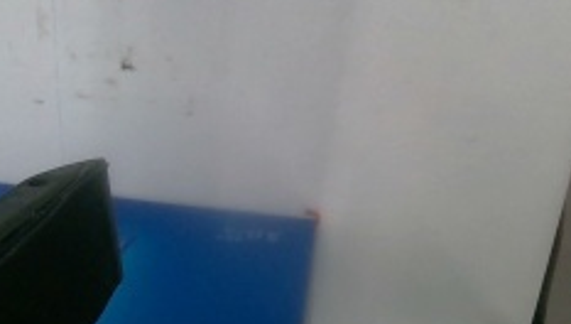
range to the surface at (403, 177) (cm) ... 30.4
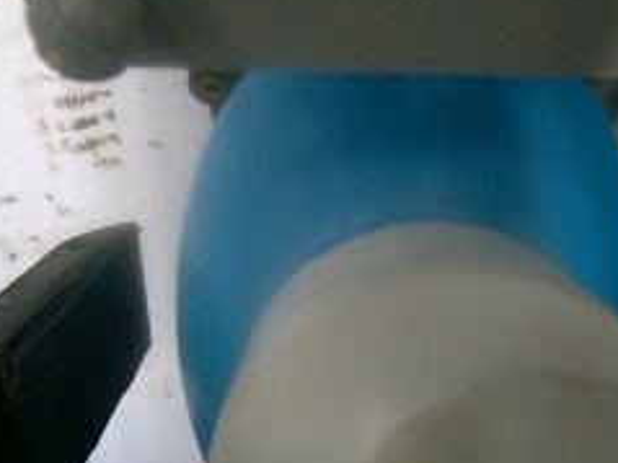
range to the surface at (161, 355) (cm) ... 32.0
